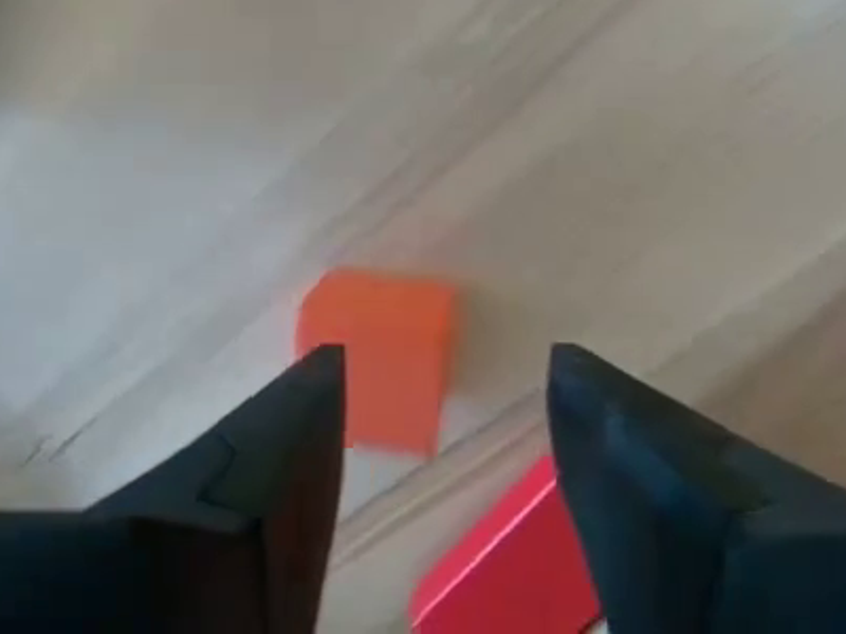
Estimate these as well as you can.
**Say whether the arm needs to shift left or right to align with the red block at pixel [504, 550].**
right

**Say whether the arm needs to shift left or right to align with the small orange cube at pixel [377, 360].**
left

**What's the tool-frame vertical offset between the gripper's line and the red block at pixel [504, 550]?**
down 0.072 m

